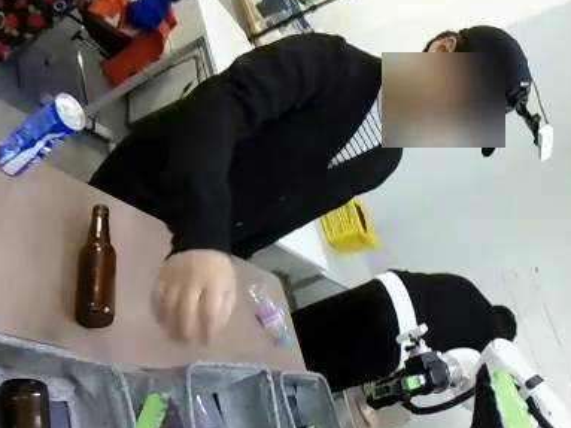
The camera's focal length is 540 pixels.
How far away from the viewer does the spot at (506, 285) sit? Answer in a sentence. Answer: The spot at (506, 285) is at a depth of 3391 mm.
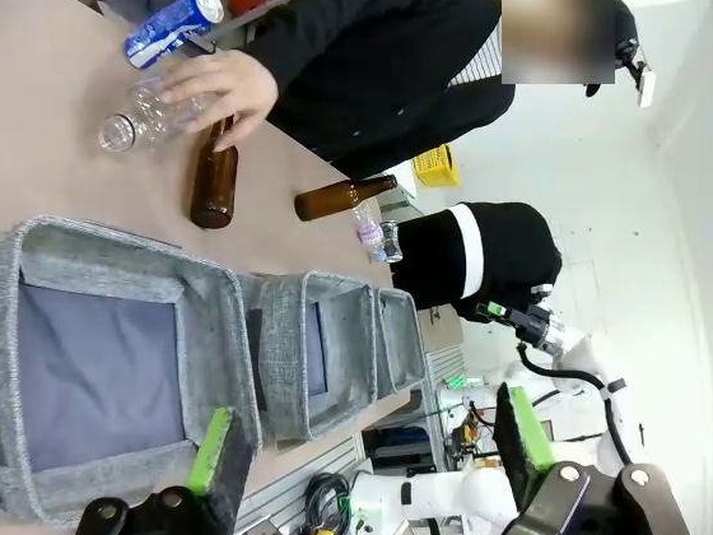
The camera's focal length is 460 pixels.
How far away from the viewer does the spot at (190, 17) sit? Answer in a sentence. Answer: The spot at (190, 17) is at a depth of 450 mm.
